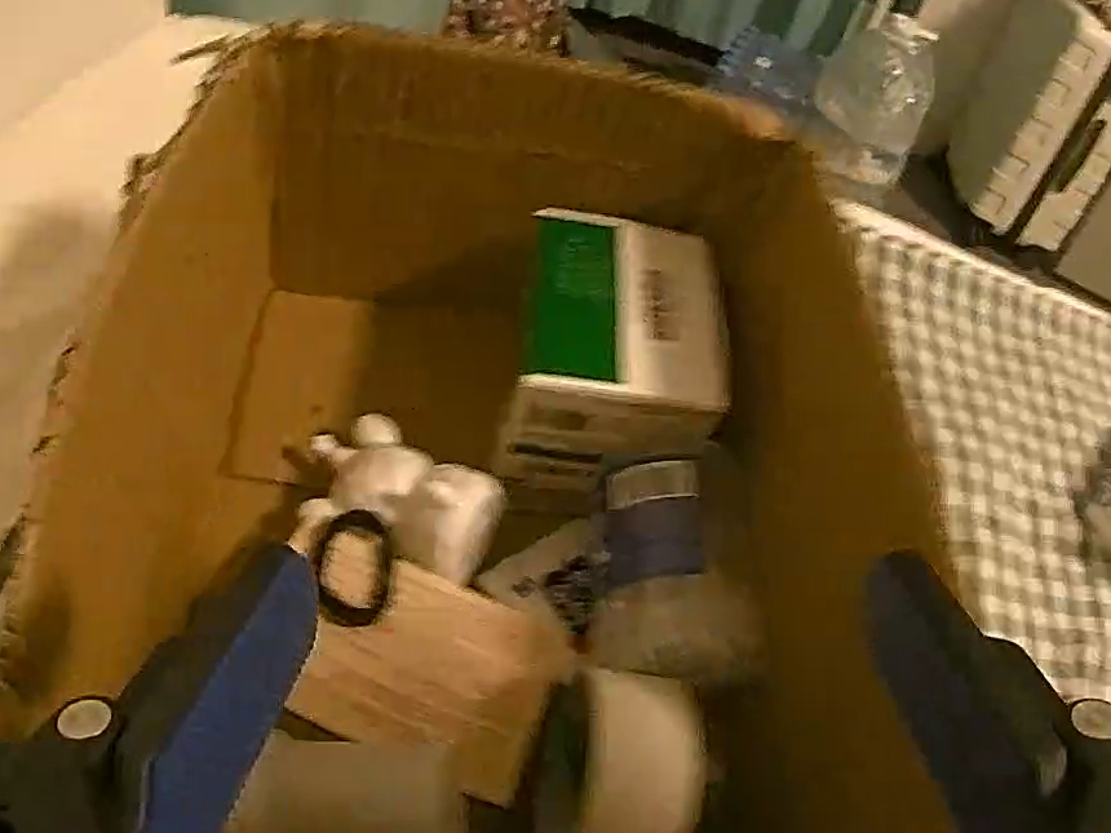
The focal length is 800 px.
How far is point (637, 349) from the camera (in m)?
0.291
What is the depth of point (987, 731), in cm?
7.4
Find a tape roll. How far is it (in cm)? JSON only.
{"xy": [622, 749], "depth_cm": 19.7}
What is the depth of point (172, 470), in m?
0.232
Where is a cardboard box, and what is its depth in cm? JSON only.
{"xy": [622, 348], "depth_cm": 28.9}
